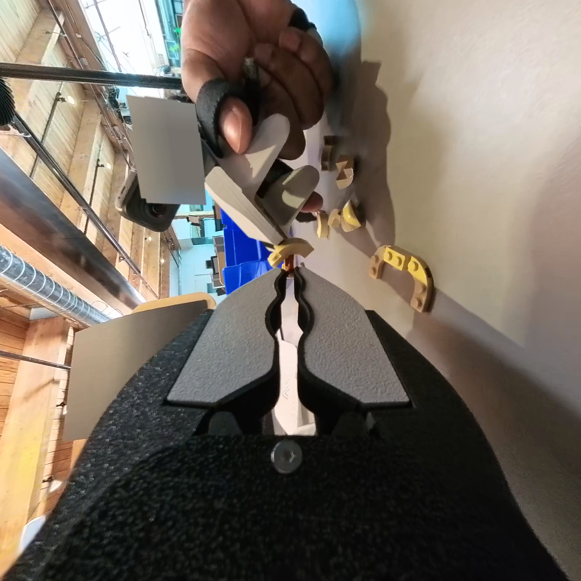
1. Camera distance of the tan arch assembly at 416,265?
~0.117 m
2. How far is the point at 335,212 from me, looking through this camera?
~0.189 m
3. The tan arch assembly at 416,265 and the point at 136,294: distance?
~4.946 m
